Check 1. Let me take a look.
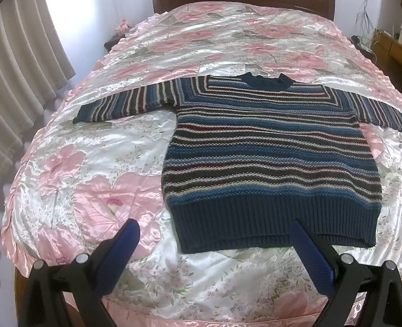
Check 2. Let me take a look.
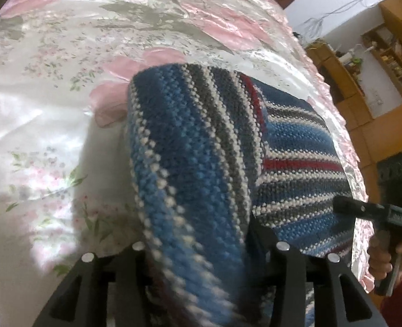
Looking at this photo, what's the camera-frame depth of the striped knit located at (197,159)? ~0.079m.
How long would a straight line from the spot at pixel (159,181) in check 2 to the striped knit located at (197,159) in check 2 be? ~0.019m.
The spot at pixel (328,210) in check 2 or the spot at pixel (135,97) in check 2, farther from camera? The spot at pixel (328,210) in check 2.
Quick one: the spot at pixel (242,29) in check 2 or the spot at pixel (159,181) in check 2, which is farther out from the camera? The spot at pixel (242,29) in check 2.
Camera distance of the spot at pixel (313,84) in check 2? ~0.491m.
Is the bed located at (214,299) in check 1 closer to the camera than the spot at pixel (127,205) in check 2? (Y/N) N.
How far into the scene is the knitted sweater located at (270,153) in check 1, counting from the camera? ~0.359m.
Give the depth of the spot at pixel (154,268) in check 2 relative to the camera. ~0.064m.
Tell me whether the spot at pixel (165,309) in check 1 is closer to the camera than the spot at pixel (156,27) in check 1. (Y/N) Y.
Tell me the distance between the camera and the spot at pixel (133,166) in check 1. ~0.370m.
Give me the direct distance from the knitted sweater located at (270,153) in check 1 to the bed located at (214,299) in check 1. ~0.294m.
